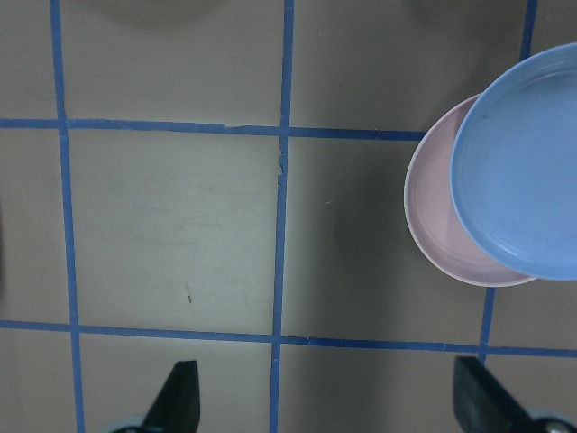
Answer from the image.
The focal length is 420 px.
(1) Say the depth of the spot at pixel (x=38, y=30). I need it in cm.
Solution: 43.8 centimeters
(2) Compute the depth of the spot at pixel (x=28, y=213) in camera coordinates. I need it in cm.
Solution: 47.5 centimeters
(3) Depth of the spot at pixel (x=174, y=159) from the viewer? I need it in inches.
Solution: 18.0 inches
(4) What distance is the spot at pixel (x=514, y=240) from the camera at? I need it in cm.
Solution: 45.2 centimeters
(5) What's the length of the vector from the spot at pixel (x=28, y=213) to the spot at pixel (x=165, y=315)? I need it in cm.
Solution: 19.4 centimeters
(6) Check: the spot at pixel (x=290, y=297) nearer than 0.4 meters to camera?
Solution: no
